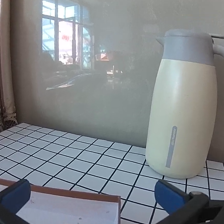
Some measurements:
real distance the grey lid @ (188,48) to the point at (73,83) ... 14 inches
farther from lens, the point at (193,176) or the grey lid @ (188,48) ... the point at (193,176)
range to the point at (86,16) ... 19 inches
the point at (137,6) depth estimate ... 17 inches
the point at (137,6) to the point at (193,176) straight line ... 16 inches
